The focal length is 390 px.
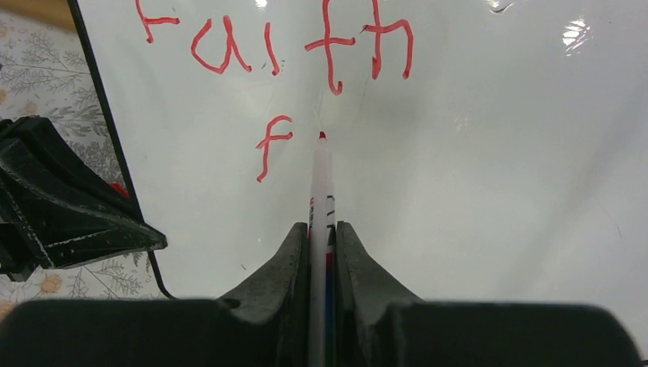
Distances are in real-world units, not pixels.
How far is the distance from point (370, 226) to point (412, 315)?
232 mm

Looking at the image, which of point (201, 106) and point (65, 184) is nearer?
point (201, 106)

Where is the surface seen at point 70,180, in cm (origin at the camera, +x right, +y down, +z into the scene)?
(-18.2, -0.2, 27.6)

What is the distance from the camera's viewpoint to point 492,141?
0.217 m

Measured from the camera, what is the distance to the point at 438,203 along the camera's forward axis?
246 mm

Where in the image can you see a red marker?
(321, 189)

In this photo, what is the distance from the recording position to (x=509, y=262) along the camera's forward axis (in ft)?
0.873

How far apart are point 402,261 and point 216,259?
144mm

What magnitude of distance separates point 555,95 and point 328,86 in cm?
11.8

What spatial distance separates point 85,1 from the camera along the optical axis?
0.206 meters

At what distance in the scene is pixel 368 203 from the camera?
254mm

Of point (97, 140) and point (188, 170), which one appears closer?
point (188, 170)

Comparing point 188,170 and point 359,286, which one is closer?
point 359,286

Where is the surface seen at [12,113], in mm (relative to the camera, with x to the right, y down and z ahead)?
(-340, -76, 419)

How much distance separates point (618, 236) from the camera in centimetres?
24.1

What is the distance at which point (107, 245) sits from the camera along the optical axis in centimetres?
29.2

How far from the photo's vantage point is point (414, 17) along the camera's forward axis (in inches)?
7.33

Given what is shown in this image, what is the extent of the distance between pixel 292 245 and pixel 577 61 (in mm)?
169
